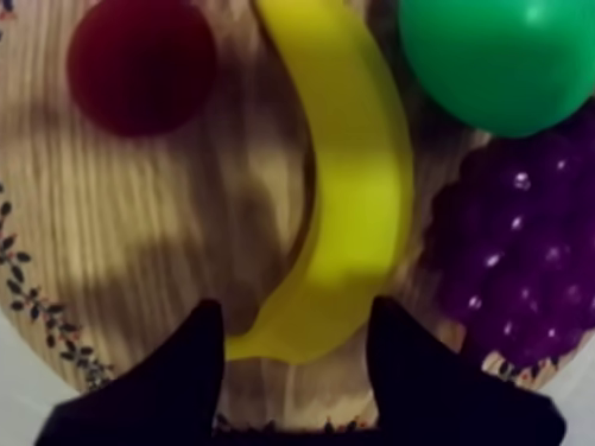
Are the camera and the pear near (508, 59) more than 60 mm apart? Yes or no?
Answer: yes
i need the depth for the small red fruit near (143, 62)
Measure in millimetres. No need to be exact.
Answer: 125 mm
For this image, is the round wooden board near (127, 237) less than 100 mm away from the camera? Yes or no?
Answer: no
So how far away from us is the surface at (114, 44) in this picture, in millimetres? No need to be exact.
Answer: 120 mm
Estimate the distance between the camera and the banana near (359, 178). Measure in millimetres. No need to be exact.
Answer: 141 mm
What distance separates the surface at (586, 208) from the camera, in millimetres? No need to be exact.
Answer: 128 mm
